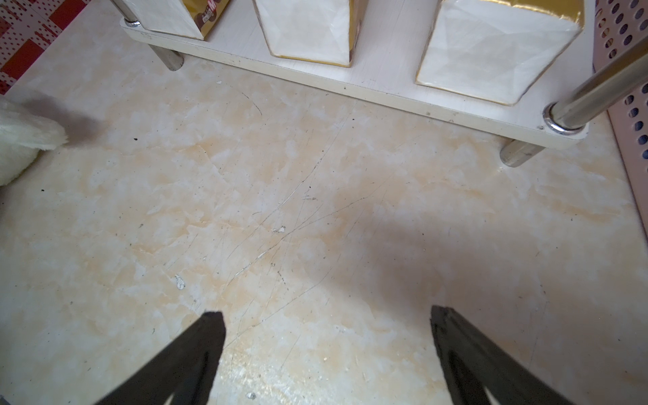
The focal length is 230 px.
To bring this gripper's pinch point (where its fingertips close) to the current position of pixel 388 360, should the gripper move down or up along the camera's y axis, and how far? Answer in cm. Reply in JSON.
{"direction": "down", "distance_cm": 8.5}

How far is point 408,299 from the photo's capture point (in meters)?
0.219

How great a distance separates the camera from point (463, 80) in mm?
190

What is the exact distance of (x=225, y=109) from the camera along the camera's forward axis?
307 millimetres

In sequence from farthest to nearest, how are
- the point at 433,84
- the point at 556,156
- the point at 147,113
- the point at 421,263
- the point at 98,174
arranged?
the point at 147,113
the point at 98,174
the point at 556,156
the point at 421,263
the point at 433,84

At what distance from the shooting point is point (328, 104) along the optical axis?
0.969 ft

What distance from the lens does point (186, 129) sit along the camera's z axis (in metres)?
0.302

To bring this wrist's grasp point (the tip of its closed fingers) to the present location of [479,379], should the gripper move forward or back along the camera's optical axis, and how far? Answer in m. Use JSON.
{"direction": "back", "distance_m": 0.023}

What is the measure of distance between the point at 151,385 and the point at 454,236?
0.249 meters

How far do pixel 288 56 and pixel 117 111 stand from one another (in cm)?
27.5

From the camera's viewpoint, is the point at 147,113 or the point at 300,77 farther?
the point at 147,113

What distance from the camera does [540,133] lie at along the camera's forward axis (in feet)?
0.626

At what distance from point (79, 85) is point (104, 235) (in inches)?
9.51

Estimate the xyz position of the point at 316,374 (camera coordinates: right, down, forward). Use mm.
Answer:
(-8, 149, 207)

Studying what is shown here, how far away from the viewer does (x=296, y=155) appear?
27.7 centimetres

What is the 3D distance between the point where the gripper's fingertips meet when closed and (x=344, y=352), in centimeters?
14.2

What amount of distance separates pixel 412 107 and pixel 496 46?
7.2cm

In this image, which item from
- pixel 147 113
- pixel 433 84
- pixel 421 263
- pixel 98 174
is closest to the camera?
pixel 433 84

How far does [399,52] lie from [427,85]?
0.048 metres

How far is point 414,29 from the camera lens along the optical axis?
234 mm

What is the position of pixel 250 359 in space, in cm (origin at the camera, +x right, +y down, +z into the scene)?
(-7.1, 14.1, 21.5)

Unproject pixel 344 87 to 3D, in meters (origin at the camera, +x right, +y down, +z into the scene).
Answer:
(0.019, -0.104, 0.227)

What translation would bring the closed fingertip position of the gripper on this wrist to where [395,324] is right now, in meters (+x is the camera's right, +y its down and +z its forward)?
(0.065, 0.059, 0.119)

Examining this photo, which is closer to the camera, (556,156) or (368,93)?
(368,93)

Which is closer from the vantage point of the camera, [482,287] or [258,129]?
[482,287]

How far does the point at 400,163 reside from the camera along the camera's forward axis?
0.861 ft

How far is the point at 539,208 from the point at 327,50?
0.261m
